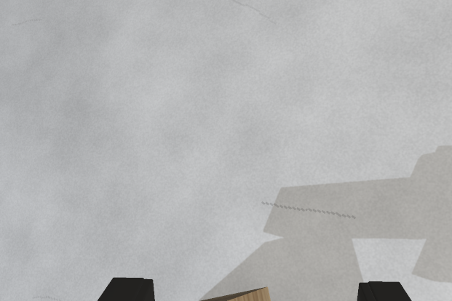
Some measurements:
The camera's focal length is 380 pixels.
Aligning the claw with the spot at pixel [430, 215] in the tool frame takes 50 millimetres to the right and 12 millimetres up.
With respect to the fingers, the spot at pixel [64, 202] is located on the left.
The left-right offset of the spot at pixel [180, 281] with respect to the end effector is 26 millimetres to the left.
